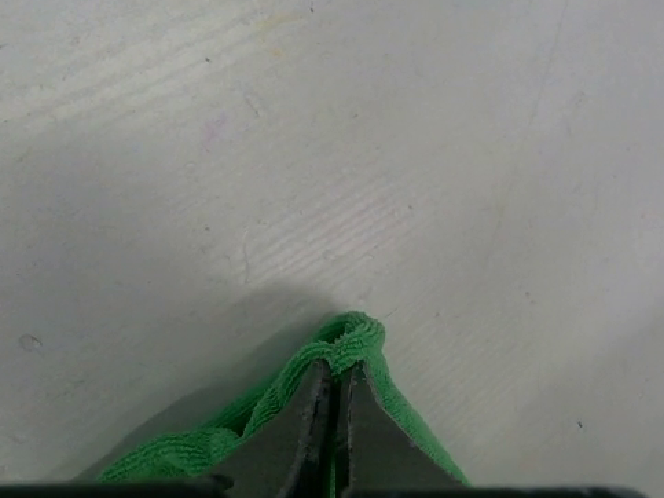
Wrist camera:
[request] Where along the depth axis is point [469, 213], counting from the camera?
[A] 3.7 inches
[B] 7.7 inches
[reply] B
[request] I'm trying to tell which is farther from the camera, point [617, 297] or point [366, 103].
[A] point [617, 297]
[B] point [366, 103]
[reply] A
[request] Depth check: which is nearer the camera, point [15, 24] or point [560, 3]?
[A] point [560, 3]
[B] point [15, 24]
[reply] B
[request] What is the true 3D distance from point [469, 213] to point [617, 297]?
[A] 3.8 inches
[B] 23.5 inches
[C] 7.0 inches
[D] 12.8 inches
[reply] A
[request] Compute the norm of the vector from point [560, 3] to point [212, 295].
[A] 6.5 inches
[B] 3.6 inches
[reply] A
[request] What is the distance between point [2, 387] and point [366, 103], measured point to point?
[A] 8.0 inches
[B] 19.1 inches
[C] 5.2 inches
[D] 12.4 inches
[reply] C
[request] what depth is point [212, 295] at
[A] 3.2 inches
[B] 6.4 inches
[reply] B
